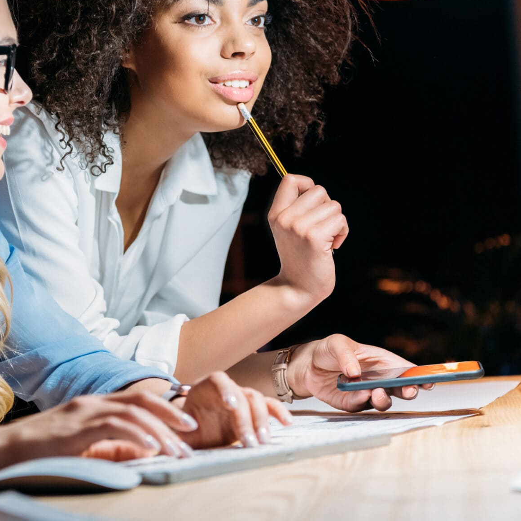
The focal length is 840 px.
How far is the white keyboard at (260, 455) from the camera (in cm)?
77.2
